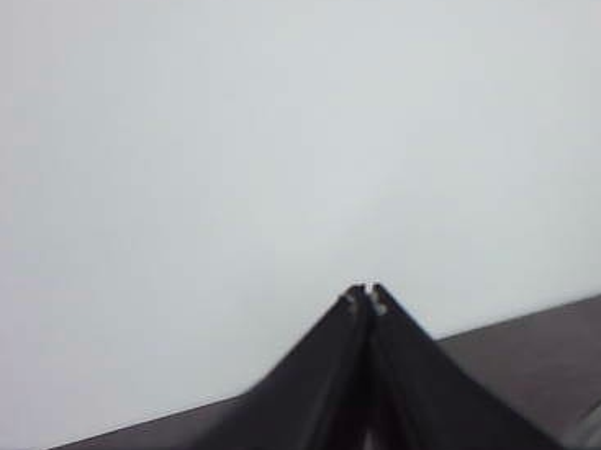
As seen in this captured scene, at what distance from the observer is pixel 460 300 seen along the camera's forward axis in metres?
0.904

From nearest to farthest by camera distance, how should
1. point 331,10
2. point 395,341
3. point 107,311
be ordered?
point 395,341 → point 331,10 → point 107,311

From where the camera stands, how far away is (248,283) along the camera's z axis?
0.876m

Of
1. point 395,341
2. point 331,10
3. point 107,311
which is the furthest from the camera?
point 107,311

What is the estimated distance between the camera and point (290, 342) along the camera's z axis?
35.36 inches

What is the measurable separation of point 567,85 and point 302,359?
2.726 feet

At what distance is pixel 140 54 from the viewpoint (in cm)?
80.4

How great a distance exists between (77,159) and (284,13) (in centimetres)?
27.3

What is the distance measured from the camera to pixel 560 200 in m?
0.884

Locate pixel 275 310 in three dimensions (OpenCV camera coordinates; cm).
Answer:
(-2.8, 9.9, 88.7)

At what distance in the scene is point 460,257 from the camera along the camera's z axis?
0.891 meters

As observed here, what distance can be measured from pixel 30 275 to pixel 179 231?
0.164 metres

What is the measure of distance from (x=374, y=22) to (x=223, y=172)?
0.786 ft

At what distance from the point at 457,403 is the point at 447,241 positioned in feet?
2.658

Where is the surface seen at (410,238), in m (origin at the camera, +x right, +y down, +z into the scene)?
(0.130, 0.016, 0.879)

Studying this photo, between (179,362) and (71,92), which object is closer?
(71,92)

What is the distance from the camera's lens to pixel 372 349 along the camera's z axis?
114 millimetres

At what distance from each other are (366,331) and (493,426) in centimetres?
3.2

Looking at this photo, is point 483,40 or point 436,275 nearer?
point 483,40

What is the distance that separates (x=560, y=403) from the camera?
28.78 inches

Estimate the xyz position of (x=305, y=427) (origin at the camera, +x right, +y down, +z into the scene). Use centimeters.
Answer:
(0.1, 2.3, 8.6)

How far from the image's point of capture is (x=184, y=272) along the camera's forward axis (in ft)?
2.840

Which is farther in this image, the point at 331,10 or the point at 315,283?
the point at 315,283
